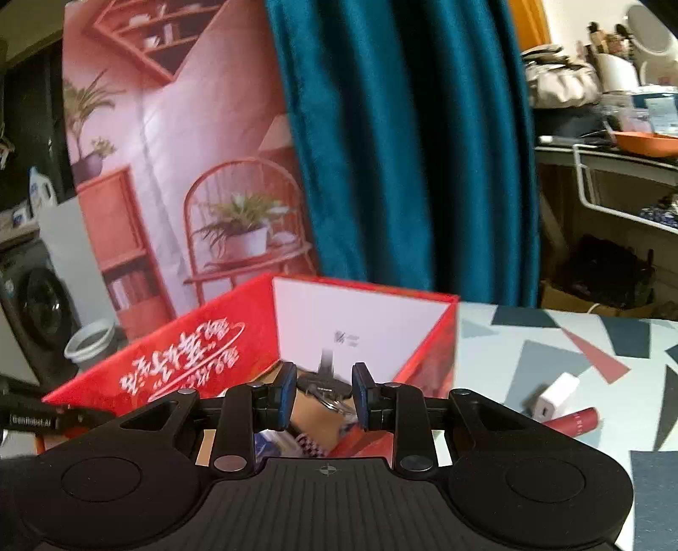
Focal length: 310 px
what depth is the patterned tablecloth at (551, 339) at
[millimeters] Digits only.
Answer: 349
what depth is the red tube at (571, 419) at
[millimeters] Digits only.
Answer: 206
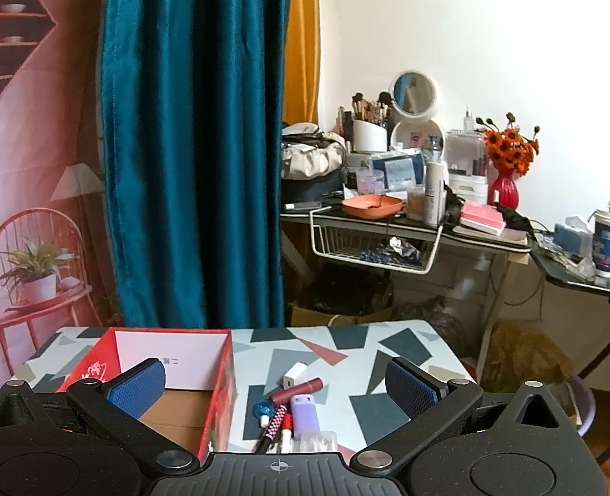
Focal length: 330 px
what depth is the black folding table at (565, 277) at
[millimeters] Digits only.
Answer: 584
what depth is the spot at (234, 303) at
[millimeters] Digits only.
Answer: 844
